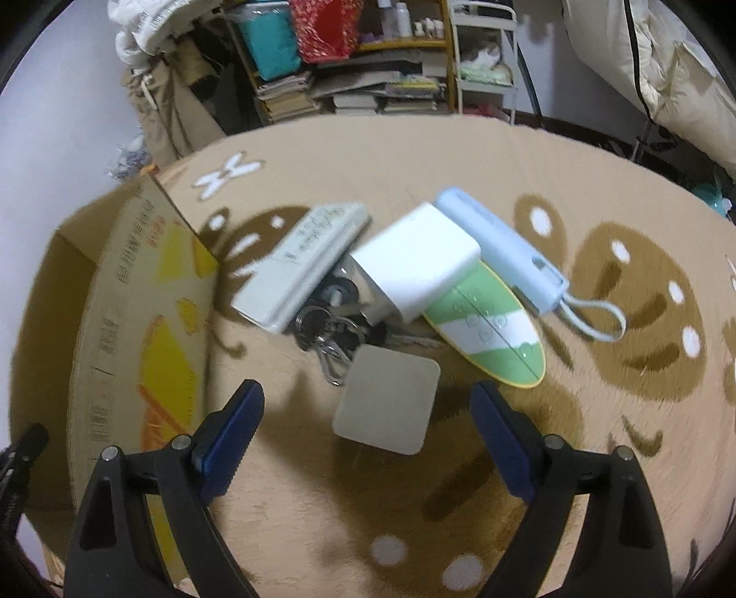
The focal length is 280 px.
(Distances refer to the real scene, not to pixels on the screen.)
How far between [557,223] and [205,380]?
0.299 metres

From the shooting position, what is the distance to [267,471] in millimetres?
145

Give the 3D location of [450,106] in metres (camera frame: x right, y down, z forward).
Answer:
(0.287, -0.676, 0.756)

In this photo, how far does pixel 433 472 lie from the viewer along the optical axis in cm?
13.3

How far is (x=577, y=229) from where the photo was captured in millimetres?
180

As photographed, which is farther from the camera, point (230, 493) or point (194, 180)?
point (194, 180)

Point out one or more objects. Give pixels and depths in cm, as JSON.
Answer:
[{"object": "white remote", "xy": [303, 262], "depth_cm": 17.3}, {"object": "flat grey square adapter", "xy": [387, 405], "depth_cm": 13.5}, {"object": "white box", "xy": [414, 262], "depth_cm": 15.9}, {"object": "light blue power bank", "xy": [502, 253], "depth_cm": 16.0}]

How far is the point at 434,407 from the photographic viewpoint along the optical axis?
0.488 ft

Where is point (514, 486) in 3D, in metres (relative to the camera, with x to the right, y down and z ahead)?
(0.044, 0.054, 0.063)

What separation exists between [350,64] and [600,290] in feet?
3.326

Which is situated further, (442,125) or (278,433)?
(442,125)

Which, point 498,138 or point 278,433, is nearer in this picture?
point 278,433

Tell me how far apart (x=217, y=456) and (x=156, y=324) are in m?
0.108

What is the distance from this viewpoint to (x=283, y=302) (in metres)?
0.162

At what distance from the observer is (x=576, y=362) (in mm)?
141

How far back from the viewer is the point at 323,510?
0.130 metres

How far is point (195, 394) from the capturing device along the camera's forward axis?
0.160 meters

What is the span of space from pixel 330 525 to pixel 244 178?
13.12 inches
